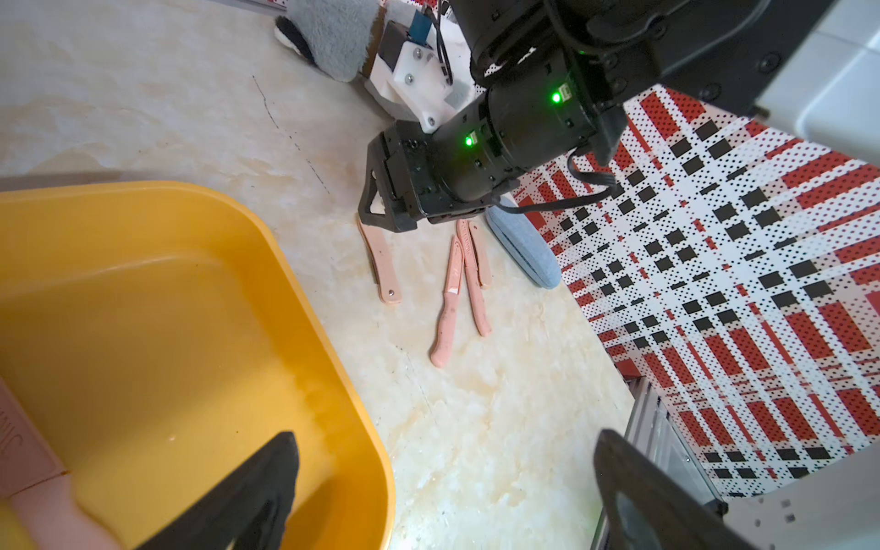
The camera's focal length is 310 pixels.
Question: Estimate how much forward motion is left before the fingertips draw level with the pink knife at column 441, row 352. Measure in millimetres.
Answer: Looks like 187 millimetres.

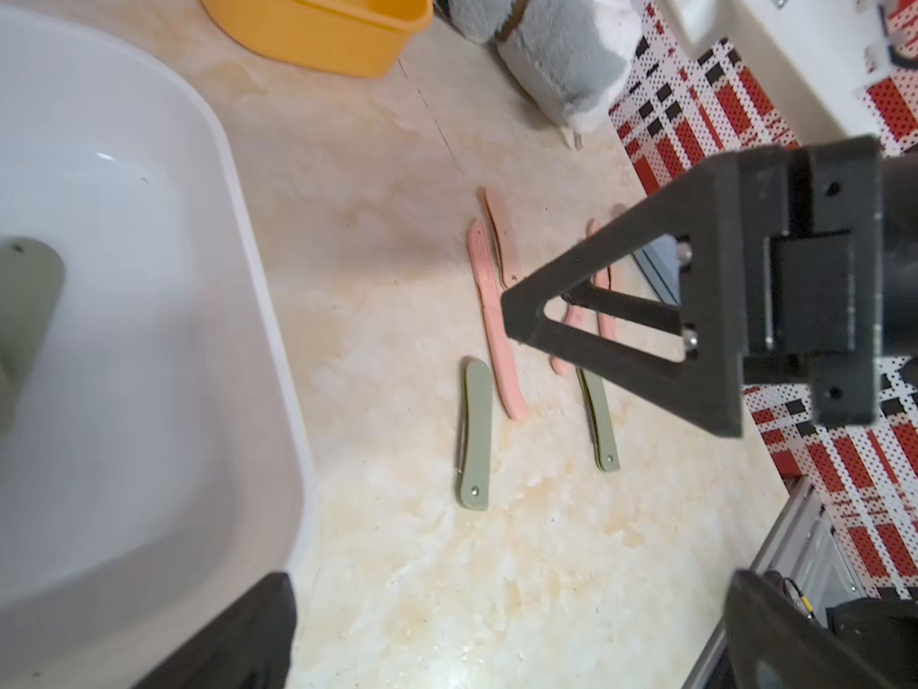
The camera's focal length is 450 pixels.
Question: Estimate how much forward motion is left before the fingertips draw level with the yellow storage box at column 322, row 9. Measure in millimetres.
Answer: Looks like 294 millimetres.

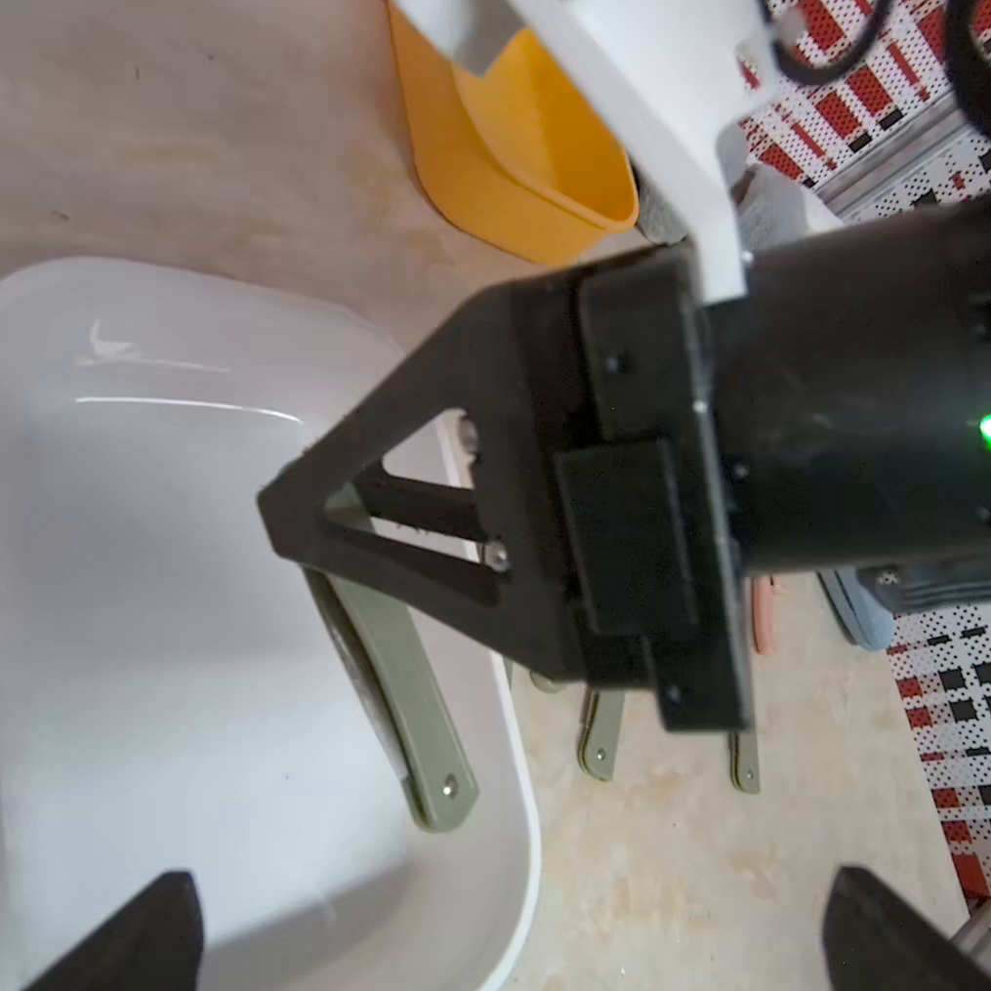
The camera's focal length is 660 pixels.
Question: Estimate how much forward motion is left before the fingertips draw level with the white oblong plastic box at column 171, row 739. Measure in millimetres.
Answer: Looks like 117 millimetres.

